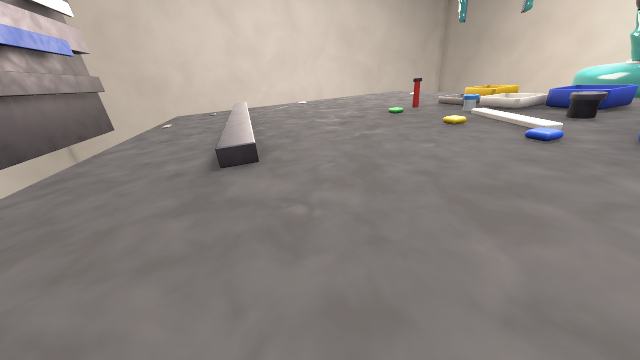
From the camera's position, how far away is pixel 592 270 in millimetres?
110

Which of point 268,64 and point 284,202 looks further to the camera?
point 268,64

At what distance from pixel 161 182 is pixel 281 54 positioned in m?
2.696

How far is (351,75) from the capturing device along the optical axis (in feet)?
9.423

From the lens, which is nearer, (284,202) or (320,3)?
(284,202)

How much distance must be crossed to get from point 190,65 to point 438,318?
2.912 metres

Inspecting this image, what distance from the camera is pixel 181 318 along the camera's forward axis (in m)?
0.105

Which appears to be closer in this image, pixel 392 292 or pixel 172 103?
pixel 392 292

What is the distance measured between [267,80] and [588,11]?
2844 mm

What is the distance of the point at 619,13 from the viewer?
165.3 cm

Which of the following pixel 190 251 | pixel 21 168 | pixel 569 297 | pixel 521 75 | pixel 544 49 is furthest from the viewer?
pixel 521 75

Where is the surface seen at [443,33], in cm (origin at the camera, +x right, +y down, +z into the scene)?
(164.9, -195.6, 303.5)

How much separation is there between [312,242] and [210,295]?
6.2 centimetres

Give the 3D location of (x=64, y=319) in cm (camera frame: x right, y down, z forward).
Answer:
(-12.4, 6.8, 11.0)

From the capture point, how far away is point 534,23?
2124 millimetres

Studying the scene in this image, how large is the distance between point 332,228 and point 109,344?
12.2 centimetres

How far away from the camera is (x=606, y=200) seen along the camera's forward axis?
0.161 meters

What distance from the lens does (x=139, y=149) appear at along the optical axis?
0.442 metres

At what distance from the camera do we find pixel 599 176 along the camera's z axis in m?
0.193

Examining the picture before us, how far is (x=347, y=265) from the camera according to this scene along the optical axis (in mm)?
126

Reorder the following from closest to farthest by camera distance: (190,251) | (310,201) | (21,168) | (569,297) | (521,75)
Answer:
1. (569,297)
2. (190,251)
3. (310,201)
4. (21,168)
5. (521,75)

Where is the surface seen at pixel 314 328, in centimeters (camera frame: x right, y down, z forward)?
(-0.2, 6.3, 9.6)

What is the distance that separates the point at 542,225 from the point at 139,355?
0.223 meters
